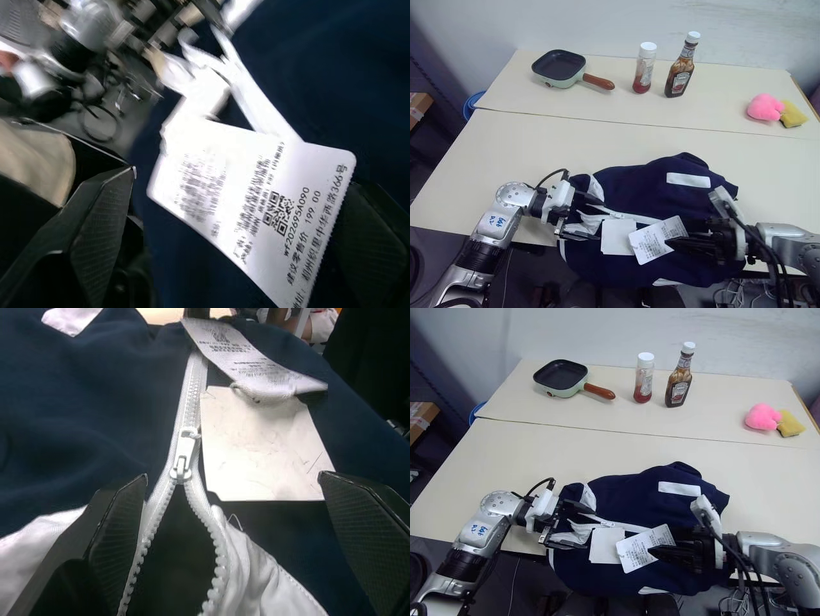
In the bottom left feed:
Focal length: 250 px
How far does the camera sit from the blank tag at x=257, y=446 (metres)? A rough figure will do. Digits only.
0.15
Which of the surface at x=113, y=502 and the surface at x=252, y=411 is at the front, depth-wise?
surface at x=113, y=502
I want the one farther from the camera, the surface at x=206, y=362 or the surface at x=139, y=535.
surface at x=206, y=362
Estimate depth: the surface at x=393, y=532. I need it in metres. A rough figure will do. Digits only.
0.06
I want to know how far the blank tag at x=257, y=446 is from the surface at x=139, y=535. I need it in metres. A rough figure will do. Digits only.
0.08
Can you estimate how far the surface at x=393, y=532 is from the surface at x=206, y=362 (metres)? A rough figure will do. Digits only.
0.16
